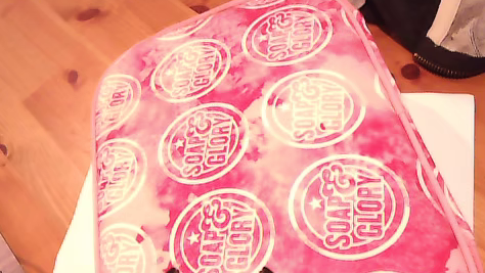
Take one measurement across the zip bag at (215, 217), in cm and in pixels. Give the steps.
Real span: about 17.8 cm
Endpoints: (97, 247), (433, 163)
Span in the image = sqrt((433 - 97)^2 + (247 - 163)^2) = 346 px
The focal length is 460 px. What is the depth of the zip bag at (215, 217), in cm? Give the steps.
Depth = focal length * real span / span in the image = 460 * 17.8 / 346 = 23.7 cm
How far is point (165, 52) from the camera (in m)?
0.309
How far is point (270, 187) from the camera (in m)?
0.241
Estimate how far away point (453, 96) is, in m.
0.343
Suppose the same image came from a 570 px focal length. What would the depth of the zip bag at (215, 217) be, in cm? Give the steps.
Depth = focal length * real span / span in the image = 570 * 17.8 / 346 = 29.3 cm
